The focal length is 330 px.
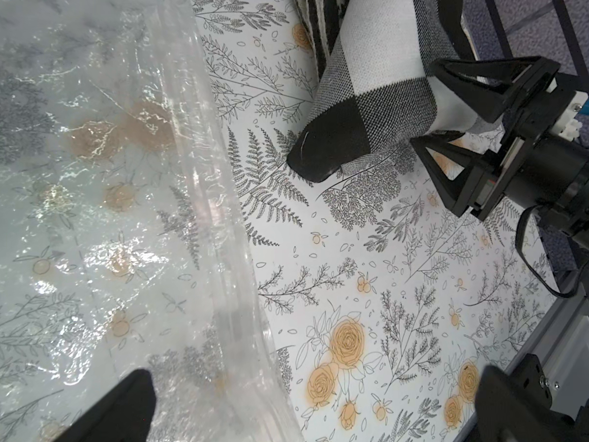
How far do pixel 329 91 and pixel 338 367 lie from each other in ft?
0.74

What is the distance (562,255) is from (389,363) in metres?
0.44

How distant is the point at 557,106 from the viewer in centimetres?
21.9

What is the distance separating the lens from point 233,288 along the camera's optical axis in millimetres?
265

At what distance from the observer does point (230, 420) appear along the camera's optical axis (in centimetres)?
25.4

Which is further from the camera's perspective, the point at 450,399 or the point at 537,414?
the point at 450,399

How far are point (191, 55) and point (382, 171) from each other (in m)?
0.22

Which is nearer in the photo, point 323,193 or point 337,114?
point 337,114

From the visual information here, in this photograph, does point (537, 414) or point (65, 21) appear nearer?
point (537, 414)

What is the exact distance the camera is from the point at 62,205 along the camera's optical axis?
0.22m

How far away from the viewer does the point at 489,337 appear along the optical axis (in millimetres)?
415

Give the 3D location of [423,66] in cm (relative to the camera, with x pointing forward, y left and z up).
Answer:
(27.5, -11.3, 12.7)

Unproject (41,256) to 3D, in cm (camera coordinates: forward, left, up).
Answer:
(21.1, 15.3, -1.9)

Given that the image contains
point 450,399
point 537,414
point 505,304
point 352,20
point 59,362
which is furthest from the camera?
point 505,304

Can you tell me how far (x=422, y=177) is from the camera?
1.280 ft

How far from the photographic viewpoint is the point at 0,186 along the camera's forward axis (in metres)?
0.20

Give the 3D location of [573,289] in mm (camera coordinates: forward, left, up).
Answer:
(540, -465, -106)

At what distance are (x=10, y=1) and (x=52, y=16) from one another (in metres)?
0.02

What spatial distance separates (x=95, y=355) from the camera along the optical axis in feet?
0.72

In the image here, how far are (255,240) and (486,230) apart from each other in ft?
1.10

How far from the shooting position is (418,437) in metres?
0.34

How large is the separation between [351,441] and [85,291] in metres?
0.24

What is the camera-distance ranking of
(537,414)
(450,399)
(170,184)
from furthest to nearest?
(450,399), (170,184), (537,414)
